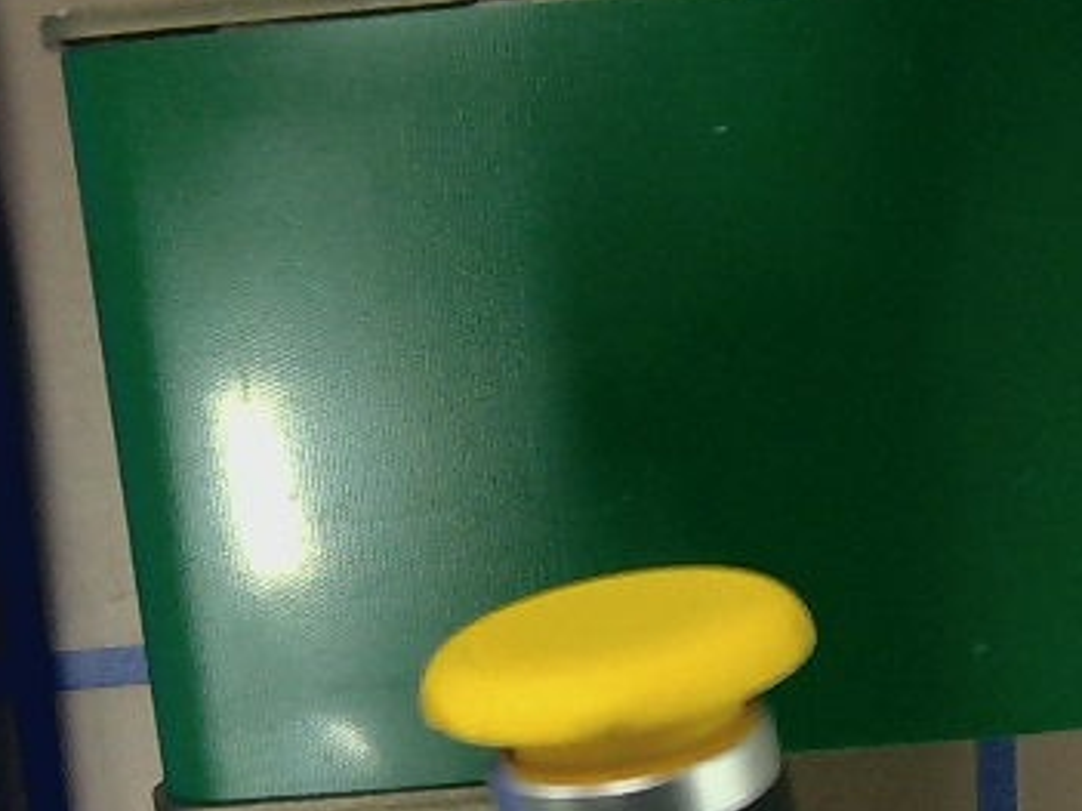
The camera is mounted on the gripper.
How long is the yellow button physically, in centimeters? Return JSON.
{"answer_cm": 4.4}
